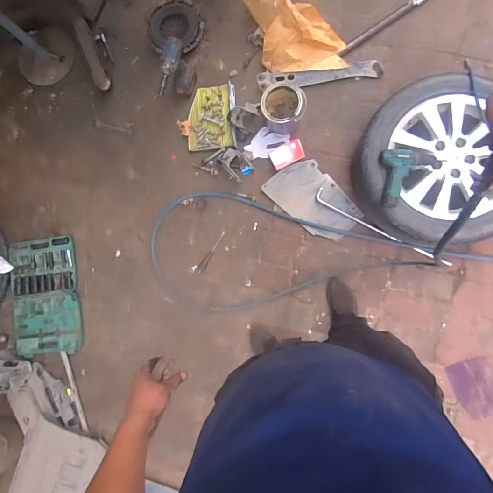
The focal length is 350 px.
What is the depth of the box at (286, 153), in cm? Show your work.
Edges: (271, 162), (302, 147)
Actual span: about 13.5 cm
Apparent span = sqrt((302 - 271)^2 + (162 - 147)^2) = 34 px
Depth = focal length * actual span / apparent span = 350 * 13.5 / 34 = 139.0 cm
